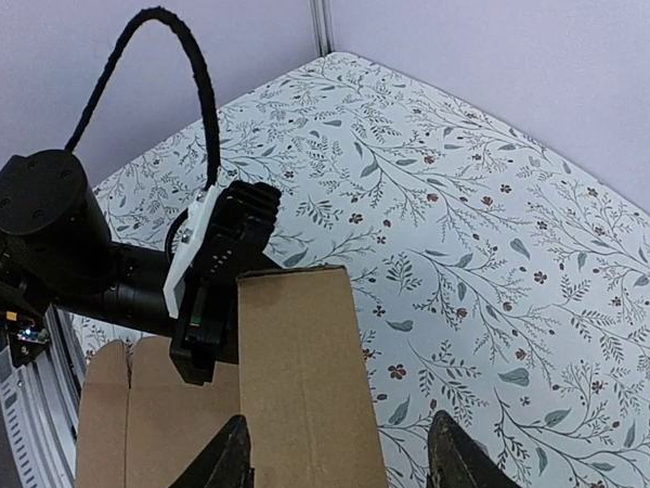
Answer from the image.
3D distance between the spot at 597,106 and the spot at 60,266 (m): 0.605
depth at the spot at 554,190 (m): 0.450
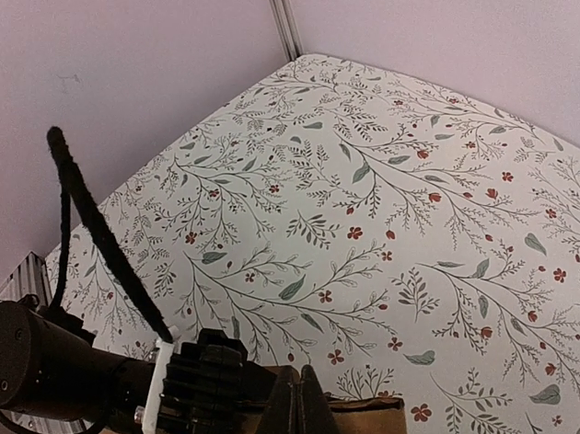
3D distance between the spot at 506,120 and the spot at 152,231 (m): 0.554
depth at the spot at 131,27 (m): 0.434
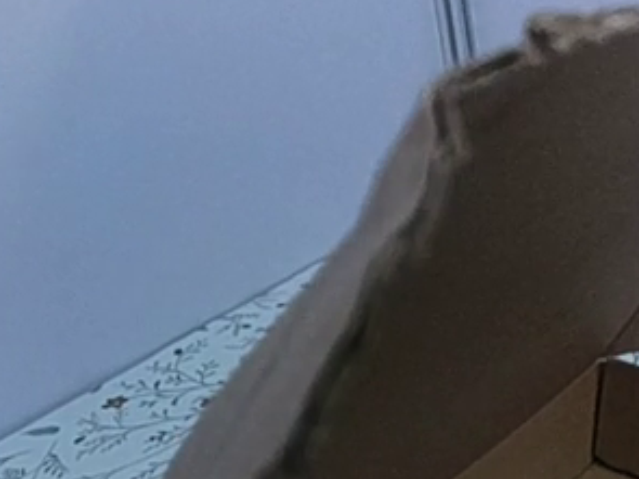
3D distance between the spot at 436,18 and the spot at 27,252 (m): 0.555
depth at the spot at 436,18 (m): 0.837
